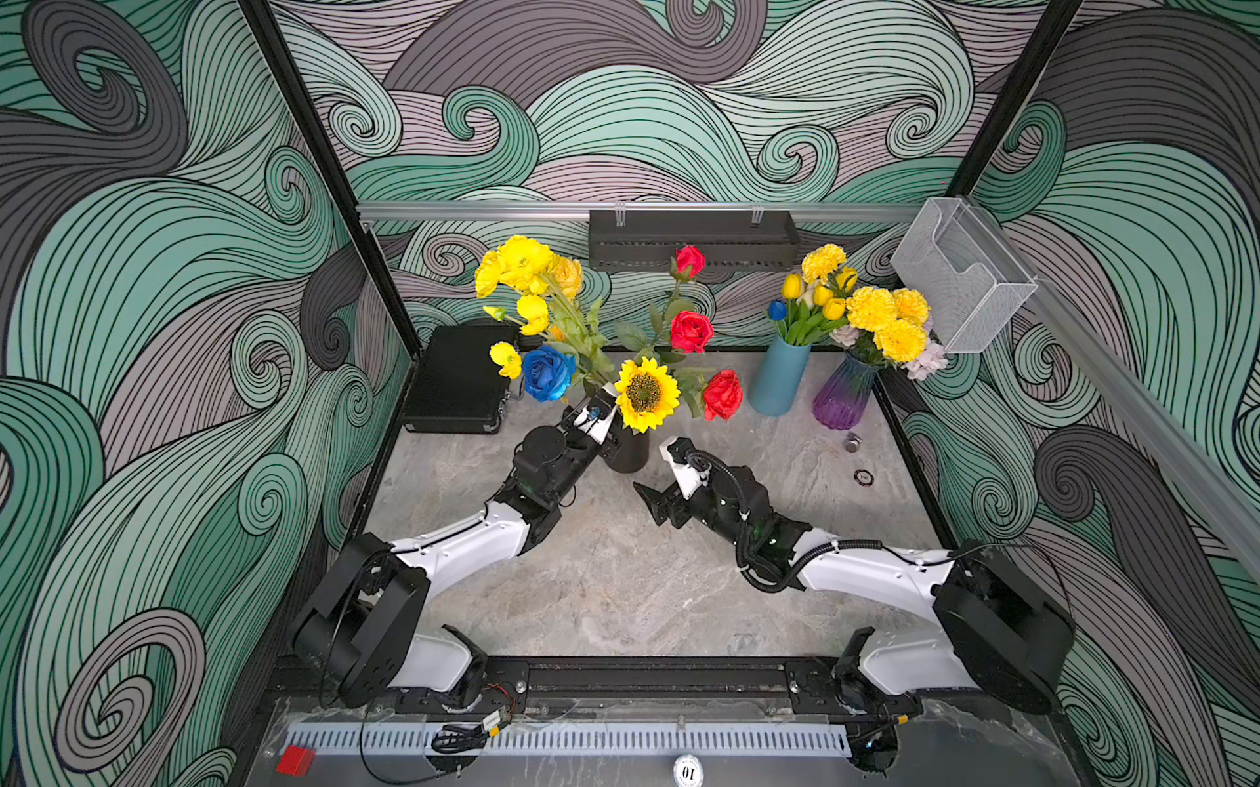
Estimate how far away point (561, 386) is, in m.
0.616
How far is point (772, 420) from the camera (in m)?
1.092
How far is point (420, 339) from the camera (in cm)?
125.7
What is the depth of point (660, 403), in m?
0.642
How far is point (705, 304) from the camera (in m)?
1.192
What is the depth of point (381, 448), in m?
1.105
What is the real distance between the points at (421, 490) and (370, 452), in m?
0.181
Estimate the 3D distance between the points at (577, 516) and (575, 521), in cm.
0.9
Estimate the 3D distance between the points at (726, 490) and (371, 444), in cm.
82.8
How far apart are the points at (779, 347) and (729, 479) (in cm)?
46.4
